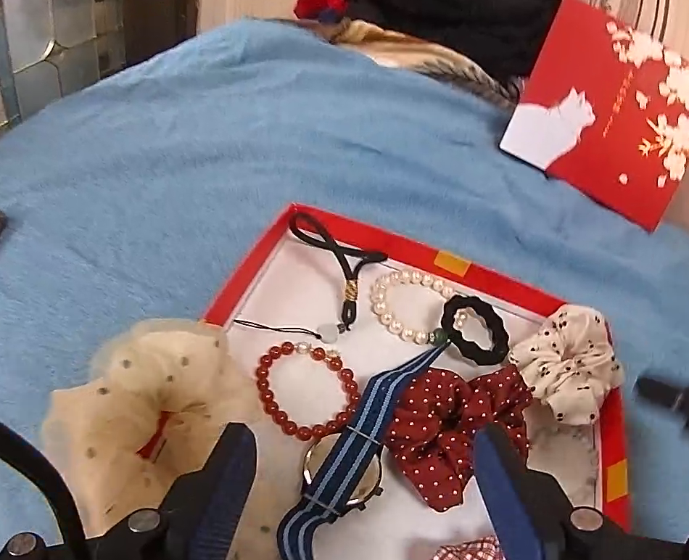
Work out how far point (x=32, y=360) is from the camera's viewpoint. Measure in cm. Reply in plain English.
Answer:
Point (x=32, y=360) is at a depth of 22.8 cm.
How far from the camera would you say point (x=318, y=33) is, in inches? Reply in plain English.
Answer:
Point (x=318, y=33) is at a depth of 24.1 in.
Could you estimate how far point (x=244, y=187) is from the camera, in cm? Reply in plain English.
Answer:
In camera coordinates, point (x=244, y=187) has a depth of 37.3 cm.
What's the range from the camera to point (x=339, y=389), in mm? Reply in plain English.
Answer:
The estimated depth of point (x=339, y=389) from the camera is 250 mm.
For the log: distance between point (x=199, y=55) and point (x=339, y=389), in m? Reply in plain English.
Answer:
In the real scene, point (x=199, y=55) and point (x=339, y=389) are separated by 0.541 m, point to point.
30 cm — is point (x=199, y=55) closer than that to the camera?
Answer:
No
